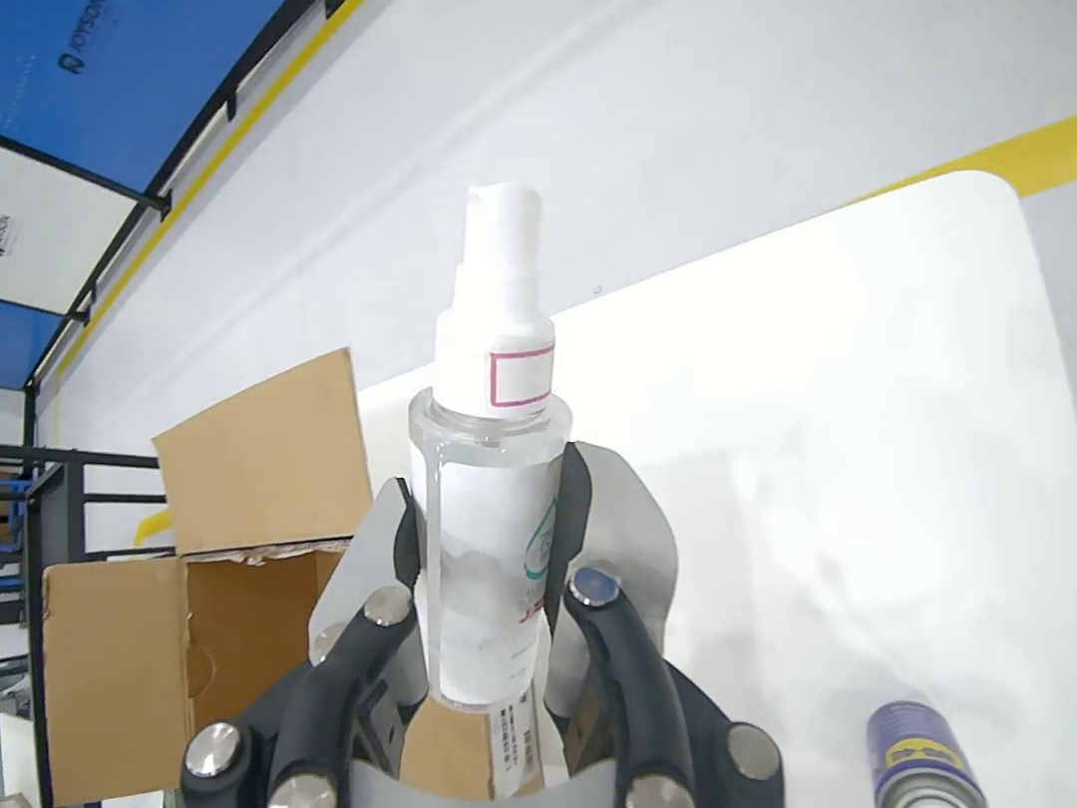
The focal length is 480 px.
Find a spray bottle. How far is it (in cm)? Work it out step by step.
Pixel: (490, 429)
Endpoints: (412, 452), (566, 443)
Apparent size = √((566 - 412)² + (452 - 443)²) = 154 px
True size ≈ 3.3 cm
Depth = focal length · true size / apparent size = 480 · 3.3 / 154 = 10.3 cm
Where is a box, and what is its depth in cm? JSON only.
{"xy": [153, 648], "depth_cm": 45.6}
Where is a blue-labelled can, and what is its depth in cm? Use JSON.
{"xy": [928, 799], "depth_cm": 18.4}
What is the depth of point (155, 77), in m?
1.91
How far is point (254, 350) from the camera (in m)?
1.94
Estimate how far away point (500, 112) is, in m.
1.25
